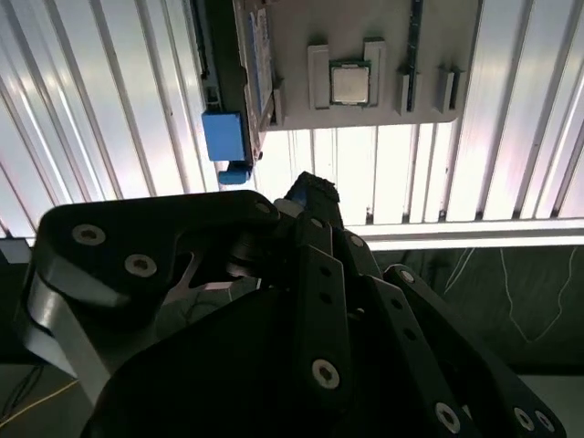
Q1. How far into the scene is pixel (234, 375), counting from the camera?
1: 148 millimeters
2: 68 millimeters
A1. 2

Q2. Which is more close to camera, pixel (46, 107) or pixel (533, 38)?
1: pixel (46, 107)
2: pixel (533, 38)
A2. 2

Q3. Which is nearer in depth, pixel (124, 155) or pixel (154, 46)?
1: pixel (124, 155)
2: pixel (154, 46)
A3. 2

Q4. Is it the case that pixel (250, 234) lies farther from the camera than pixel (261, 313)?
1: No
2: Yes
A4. 2

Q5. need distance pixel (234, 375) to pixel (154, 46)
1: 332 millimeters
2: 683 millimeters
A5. 1

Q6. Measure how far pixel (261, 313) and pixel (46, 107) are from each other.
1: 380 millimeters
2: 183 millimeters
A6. 1

